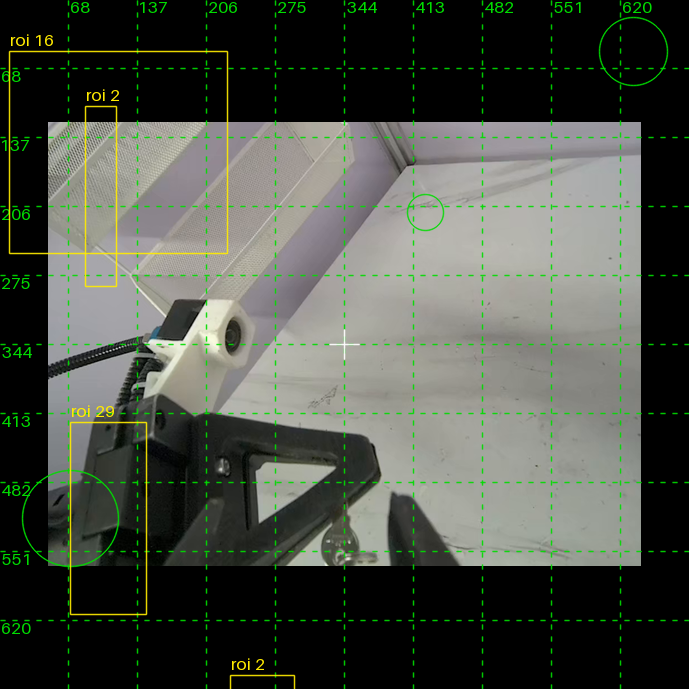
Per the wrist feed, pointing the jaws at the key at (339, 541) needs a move down.
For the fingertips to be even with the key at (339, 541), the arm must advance 3 centimeters.
